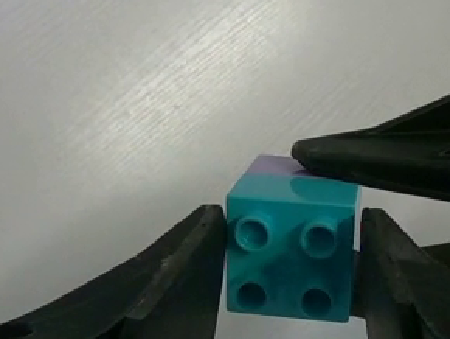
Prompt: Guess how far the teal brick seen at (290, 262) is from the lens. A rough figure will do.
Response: Depth: 15 centimetres.

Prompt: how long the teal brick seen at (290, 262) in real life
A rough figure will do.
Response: Probably 4 centimetres.

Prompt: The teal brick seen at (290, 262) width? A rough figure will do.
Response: Looks like 3 centimetres.

